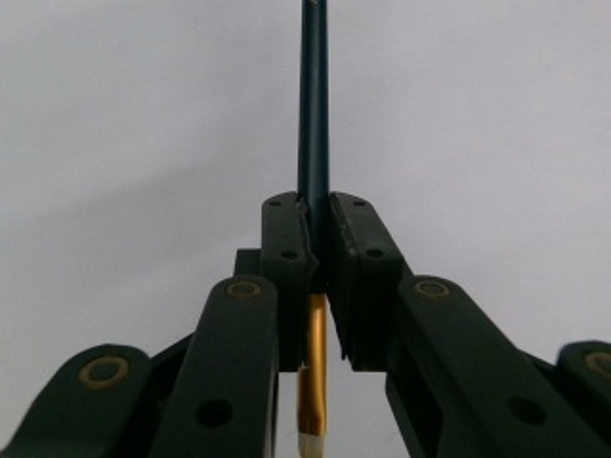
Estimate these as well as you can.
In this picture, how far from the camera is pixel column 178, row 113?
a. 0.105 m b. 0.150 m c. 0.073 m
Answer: b
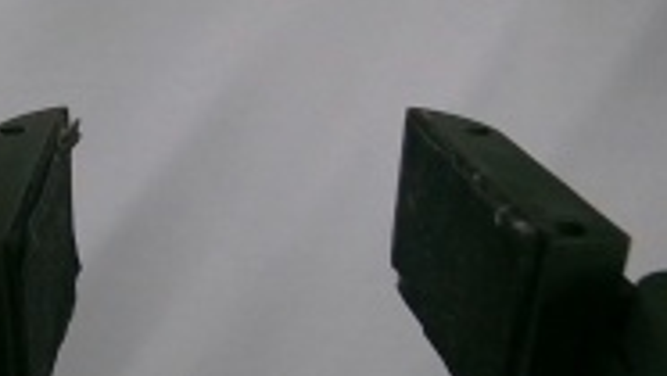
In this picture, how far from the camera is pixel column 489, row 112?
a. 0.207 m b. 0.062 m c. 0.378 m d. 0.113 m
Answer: a
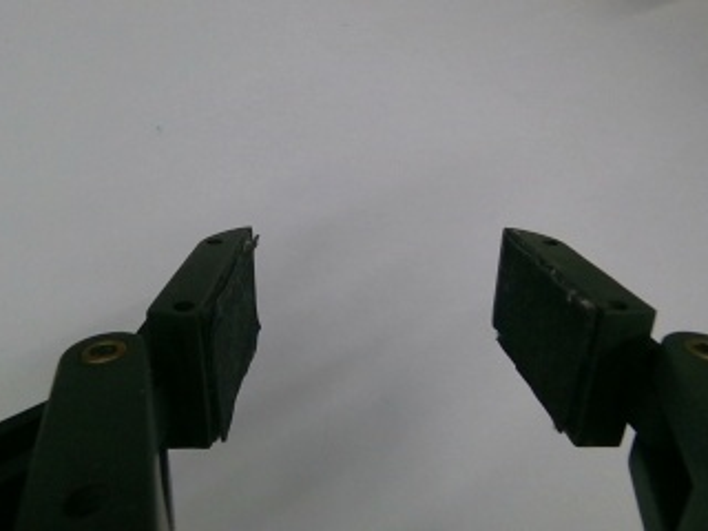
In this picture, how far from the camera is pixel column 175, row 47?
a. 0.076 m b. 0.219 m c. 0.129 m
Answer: b
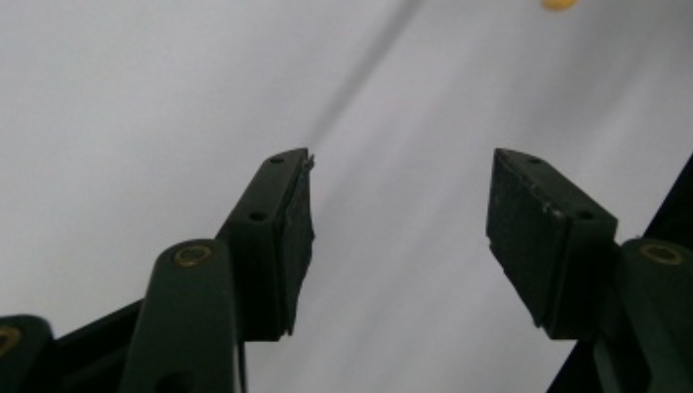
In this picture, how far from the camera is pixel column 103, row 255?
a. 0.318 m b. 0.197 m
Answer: b
